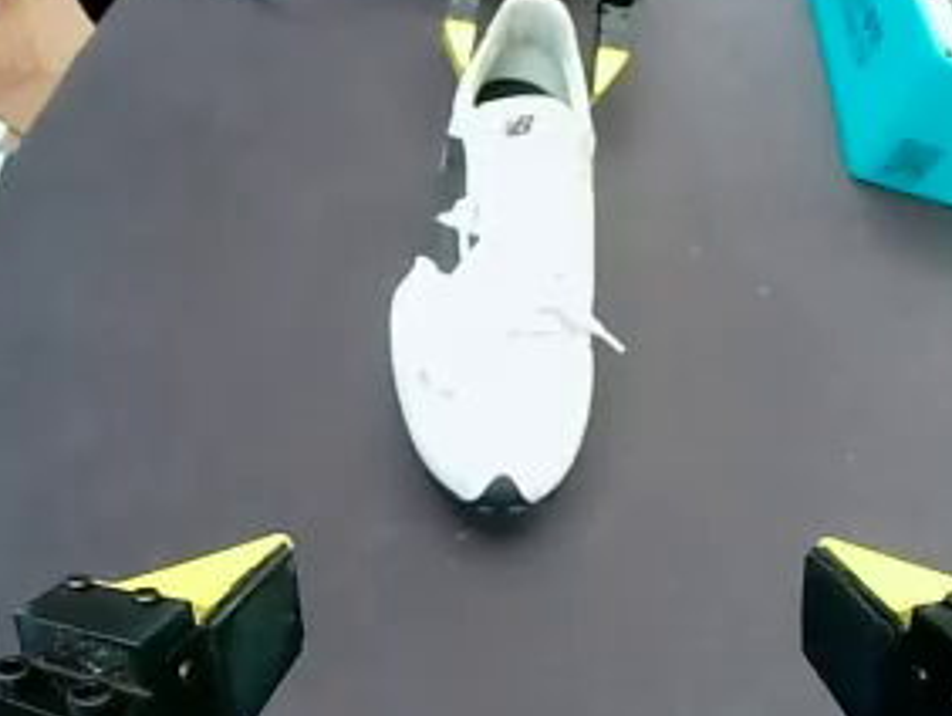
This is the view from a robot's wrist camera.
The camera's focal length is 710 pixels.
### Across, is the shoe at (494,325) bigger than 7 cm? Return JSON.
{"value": true}

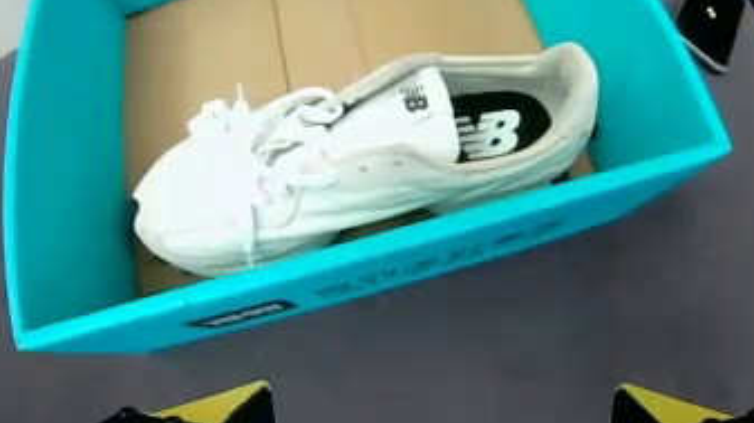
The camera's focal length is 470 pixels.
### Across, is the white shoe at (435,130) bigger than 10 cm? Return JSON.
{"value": false}

